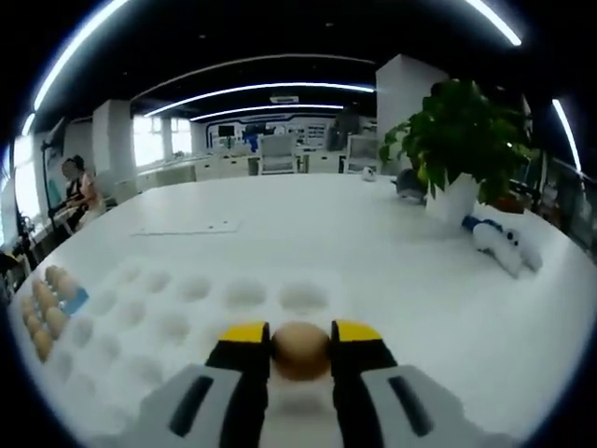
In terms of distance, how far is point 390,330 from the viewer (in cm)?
15.1

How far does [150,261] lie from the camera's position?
0.813ft

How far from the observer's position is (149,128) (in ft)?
12.172

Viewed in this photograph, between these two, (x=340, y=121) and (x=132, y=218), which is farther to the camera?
(x=340, y=121)

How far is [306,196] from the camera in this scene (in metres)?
0.544

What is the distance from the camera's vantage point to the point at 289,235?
1.086 ft

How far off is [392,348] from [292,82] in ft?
16.886

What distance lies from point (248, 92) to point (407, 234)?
20.314 ft

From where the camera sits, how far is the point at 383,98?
104.82 inches

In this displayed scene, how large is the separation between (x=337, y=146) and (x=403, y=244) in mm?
3062

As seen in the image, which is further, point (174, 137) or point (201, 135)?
point (201, 135)

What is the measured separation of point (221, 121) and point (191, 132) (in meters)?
1.242

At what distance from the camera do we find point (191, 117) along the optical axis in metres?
5.177

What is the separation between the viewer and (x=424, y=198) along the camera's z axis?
499 mm

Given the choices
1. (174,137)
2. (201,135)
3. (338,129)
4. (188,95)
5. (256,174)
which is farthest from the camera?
(201,135)

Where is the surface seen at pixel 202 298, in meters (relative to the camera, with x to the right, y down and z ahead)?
(-0.111, 0.076, 0.192)

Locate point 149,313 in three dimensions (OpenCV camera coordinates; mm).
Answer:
(-171, 93, 157)
